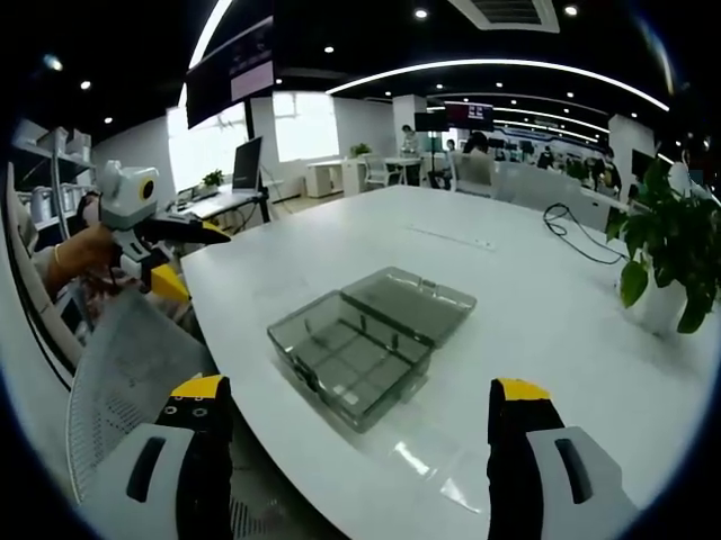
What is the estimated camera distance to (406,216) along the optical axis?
761 millimetres

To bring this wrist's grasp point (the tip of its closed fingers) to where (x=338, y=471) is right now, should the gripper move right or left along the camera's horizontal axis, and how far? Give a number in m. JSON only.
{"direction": "left", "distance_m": 0.024}

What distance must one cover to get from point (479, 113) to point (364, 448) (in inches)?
120.32

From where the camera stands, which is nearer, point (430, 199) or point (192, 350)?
point (192, 350)

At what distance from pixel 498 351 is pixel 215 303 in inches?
19.25

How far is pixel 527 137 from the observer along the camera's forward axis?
4.14 m

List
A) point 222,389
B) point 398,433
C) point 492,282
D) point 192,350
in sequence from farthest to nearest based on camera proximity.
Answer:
point 492,282, point 192,350, point 398,433, point 222,389

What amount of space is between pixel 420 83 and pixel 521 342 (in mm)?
6056

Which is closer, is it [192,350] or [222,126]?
[192,350]

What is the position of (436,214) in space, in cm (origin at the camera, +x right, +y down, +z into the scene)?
(25.8, -20.9, 77.0)

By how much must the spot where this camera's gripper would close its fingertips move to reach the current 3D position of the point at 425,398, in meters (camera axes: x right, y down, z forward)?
(0.064, 0.069, 0.096)

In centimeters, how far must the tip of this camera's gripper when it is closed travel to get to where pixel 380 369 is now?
14.6

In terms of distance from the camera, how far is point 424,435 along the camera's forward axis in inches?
7.22

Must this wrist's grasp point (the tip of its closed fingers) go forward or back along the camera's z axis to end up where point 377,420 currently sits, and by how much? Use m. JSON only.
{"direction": "forward", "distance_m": 0.080}

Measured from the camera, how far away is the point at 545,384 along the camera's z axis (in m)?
0.20

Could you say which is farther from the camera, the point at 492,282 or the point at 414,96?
the point at 414,96

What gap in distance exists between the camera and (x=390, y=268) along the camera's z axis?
404 mm

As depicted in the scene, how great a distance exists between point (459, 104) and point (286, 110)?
12.497 feet

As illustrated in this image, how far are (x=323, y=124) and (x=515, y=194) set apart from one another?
522.8cm

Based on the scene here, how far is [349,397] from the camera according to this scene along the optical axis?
231 mm

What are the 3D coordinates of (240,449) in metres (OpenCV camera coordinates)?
(-0.127, 0.184, 0.177)

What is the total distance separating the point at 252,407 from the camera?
21.9 cm

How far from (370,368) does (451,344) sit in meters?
0.11

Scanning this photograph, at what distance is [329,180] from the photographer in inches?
184.83

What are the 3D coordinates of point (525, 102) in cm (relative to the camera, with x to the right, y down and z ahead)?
(400.8, -421.2, 357.7)

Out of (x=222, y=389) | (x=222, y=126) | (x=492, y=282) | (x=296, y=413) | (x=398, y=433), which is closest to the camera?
(x=222, y=389)

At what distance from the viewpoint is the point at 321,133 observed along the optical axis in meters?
4.81
